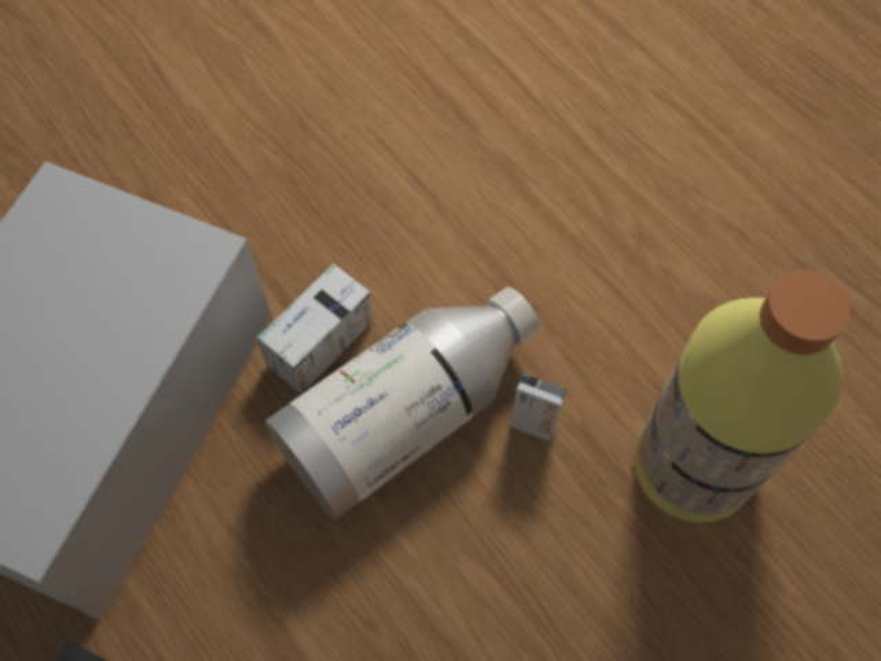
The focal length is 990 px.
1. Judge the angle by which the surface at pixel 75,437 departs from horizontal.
0°
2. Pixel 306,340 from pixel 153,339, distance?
3 in
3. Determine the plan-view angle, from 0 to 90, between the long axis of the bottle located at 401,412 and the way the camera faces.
51°
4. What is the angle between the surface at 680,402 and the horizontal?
90°
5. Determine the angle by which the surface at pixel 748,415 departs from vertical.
28°
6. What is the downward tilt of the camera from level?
64°
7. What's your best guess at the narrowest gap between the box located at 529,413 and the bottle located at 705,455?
2 in
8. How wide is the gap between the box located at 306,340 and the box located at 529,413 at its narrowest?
4 in
